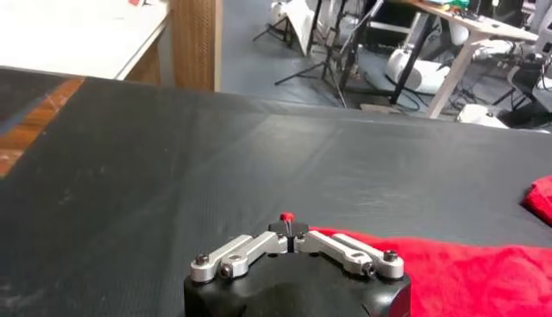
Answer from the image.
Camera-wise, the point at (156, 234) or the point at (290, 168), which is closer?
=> The point at (156, 234).
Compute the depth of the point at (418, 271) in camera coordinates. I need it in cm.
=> 21.5cm.
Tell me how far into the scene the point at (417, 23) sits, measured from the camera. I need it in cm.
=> 322.8cm.
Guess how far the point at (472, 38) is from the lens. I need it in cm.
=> 132.2cm.
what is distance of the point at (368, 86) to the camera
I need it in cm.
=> 254.3cm.
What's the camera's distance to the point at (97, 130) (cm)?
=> 28.3cm.
